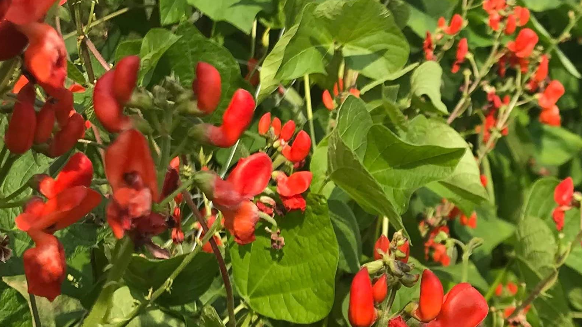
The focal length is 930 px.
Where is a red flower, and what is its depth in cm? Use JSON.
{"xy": [131, 186], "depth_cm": 25.0}
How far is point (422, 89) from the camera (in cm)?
49.6
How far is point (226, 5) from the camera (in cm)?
50.3
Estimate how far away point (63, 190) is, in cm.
26.4
